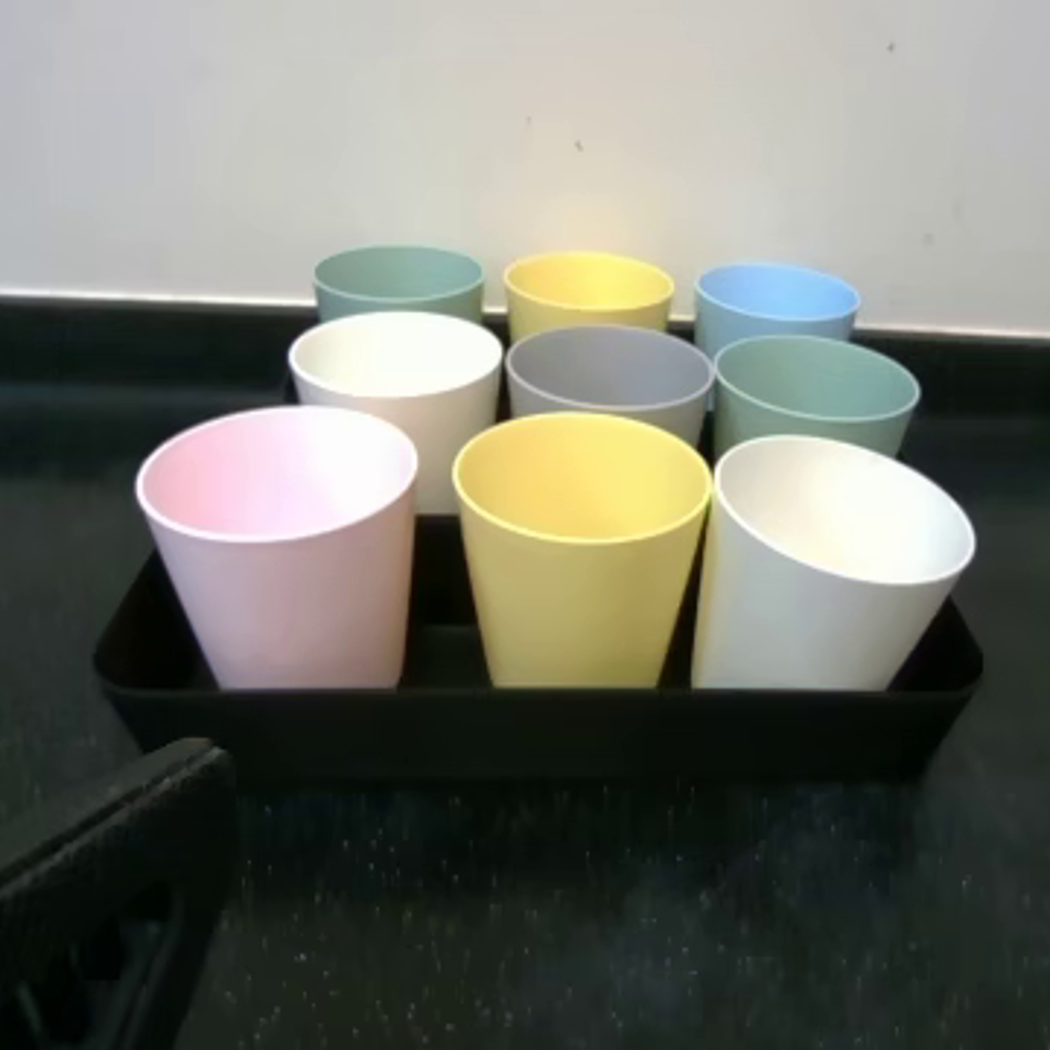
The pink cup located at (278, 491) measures six centimetres across.
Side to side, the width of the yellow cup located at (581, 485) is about six centimetres.
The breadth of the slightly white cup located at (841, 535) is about seven centimetres.
